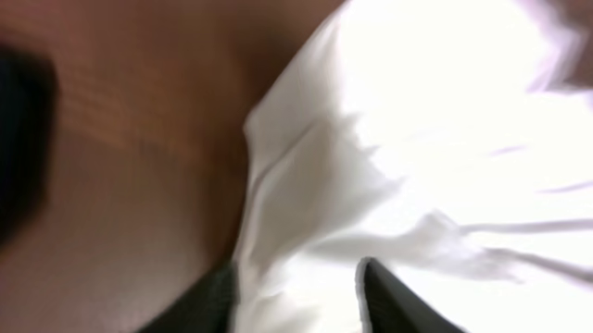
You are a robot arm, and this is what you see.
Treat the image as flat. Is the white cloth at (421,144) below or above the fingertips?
Above.
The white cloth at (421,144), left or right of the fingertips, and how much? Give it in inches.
4.0 in to the right.
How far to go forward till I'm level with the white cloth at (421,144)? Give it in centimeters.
15.8 cm.
